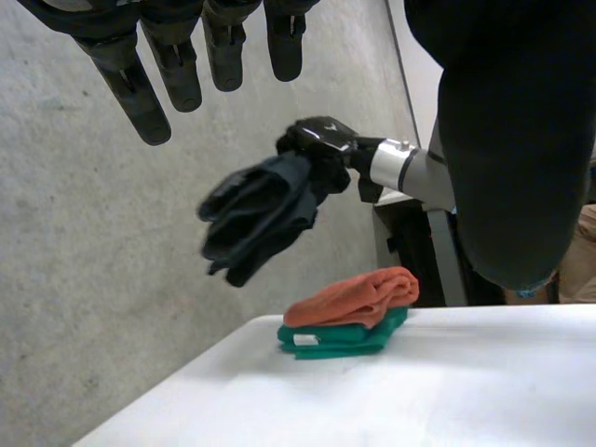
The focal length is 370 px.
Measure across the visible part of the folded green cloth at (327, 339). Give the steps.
True size ≈ 22.3 cm
Edges: (281, 347), (396, 329)
Size in pixels = √((396 - 281)² + (347 - 329)²) = 116 px
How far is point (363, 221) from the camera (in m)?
1.69
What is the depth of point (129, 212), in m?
0.75
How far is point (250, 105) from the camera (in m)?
1.13
